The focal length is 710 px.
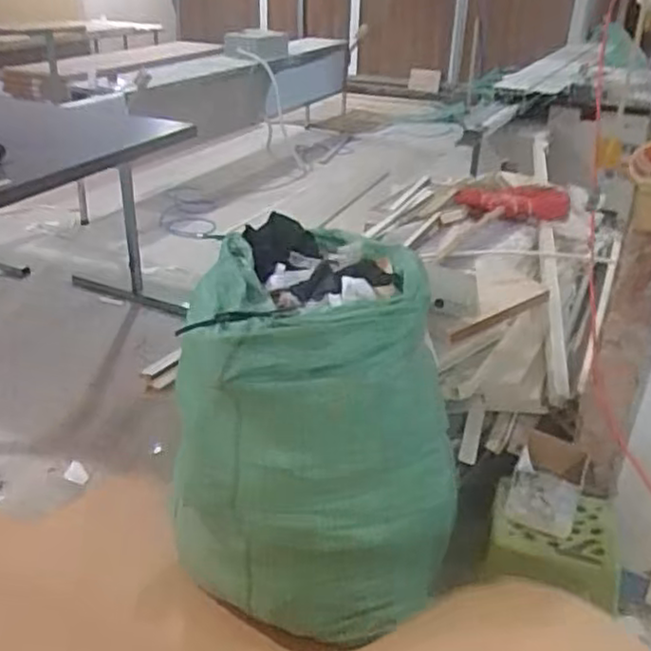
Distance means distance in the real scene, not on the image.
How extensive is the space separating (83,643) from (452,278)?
1.372m

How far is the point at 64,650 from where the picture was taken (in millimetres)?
1637

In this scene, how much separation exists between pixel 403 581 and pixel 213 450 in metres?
0.518

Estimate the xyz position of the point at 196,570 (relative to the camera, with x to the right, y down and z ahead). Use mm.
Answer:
(-292, 554, 1614)

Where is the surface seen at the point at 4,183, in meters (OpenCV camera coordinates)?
(-0.709, -0.313, 1.512)

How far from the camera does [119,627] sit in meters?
1.664

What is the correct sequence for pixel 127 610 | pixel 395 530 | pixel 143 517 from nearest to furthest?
pixel 395 530
pixel 127 610
pixel 143 517

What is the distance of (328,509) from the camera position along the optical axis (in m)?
1.461

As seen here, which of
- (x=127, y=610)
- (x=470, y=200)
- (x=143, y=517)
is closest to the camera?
(x=127, y=610)

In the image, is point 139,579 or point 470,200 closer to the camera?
point 139,579

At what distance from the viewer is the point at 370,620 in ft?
5.146

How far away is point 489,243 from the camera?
8.348 ft

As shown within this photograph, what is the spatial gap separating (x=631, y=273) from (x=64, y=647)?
148.9 cm

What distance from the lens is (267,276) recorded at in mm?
1606

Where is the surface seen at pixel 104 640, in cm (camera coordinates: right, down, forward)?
(-51.1, 72.7, 164.7)

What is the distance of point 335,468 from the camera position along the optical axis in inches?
56.05

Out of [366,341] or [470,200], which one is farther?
[470,200]

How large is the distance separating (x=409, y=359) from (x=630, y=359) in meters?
0.463

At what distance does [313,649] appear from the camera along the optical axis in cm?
159.9

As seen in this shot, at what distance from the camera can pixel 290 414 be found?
1381mm

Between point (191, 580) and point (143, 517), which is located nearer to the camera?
point (191, 580)

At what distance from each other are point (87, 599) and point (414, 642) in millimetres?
932

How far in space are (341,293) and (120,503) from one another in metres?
0.956
